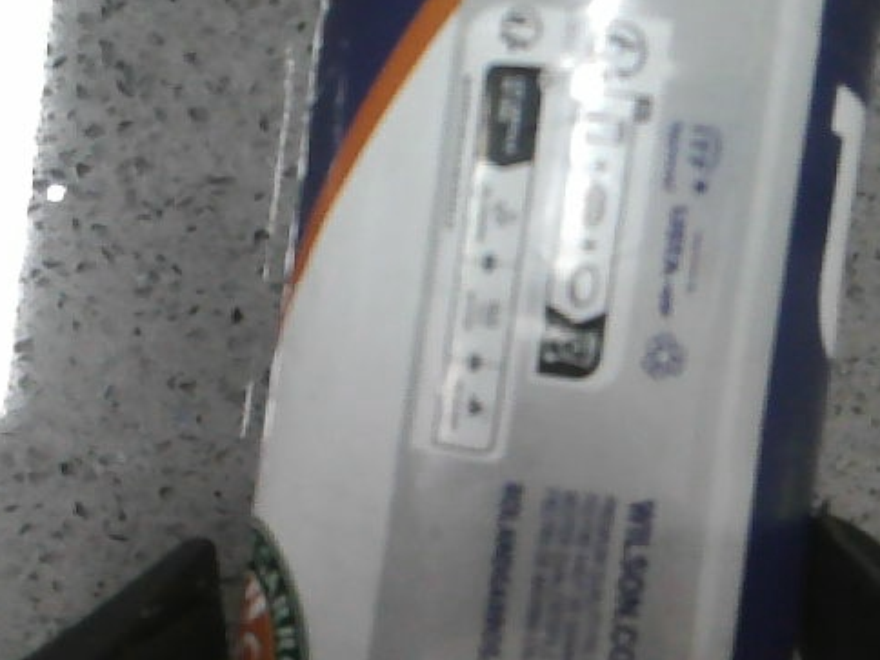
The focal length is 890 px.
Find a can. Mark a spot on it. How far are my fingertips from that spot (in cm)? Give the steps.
Where the fingertips would meet: pixel (519, 595), depth ≈ 11.7 cm
Can: pixel (560, 333), depth ≈ 8.3 cm
Forward = object depth - fingertip depth = 8.3 - 11.7 = -3.4 cm
Right of the fingertips ≈ 0.3 cm
Down from the fingertips ≈ -3.3 cm
Straight-line distance = sqrt(forward^2 + right^2 + down^2) = sqrt((-3.4)^2 + 0.3^2 + (-3.3)^2) = 4.7 cm
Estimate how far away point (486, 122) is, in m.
0.082
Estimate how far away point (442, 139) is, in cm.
8.3
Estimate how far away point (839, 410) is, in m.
0.182
